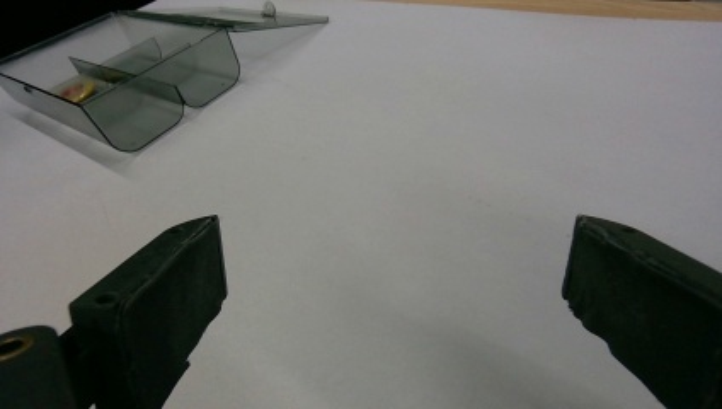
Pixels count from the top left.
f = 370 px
Pixel [569, 115] and pixel [164, 94]: which one is nearer to the camera? Pixel [569, 115].
Say which is more distant from the camera: pixel [630, 171] or pixel [114, 58]. Pixel [114, 58].
How much distance lies between pixel [472, 358] and pixel [164, 94], point to point in centimeters? Approx. 26.5 cm.
How far is pixel [334, 51] from where the picture was taken in centimeters? Approx. 33.4 cm.
Looking at this photo, what's the depth of pixel [472, 358] in centimeters? Approx. 13.3 cm.
